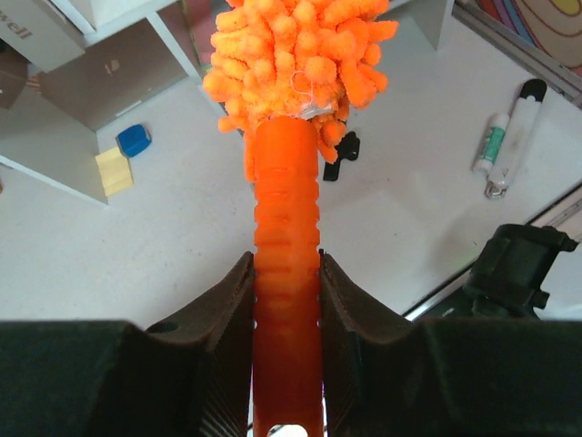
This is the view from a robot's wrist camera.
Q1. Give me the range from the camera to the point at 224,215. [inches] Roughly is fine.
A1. Approximately 20in.

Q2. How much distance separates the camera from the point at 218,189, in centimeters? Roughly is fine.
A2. Maybe 53cm.

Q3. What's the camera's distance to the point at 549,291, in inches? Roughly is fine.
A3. The point at 549,291 sits about 10in away.

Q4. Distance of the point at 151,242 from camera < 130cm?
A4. Yes.

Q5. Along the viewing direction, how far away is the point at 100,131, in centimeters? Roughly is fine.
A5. That's 62cm.

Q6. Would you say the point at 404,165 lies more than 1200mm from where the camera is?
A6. No.

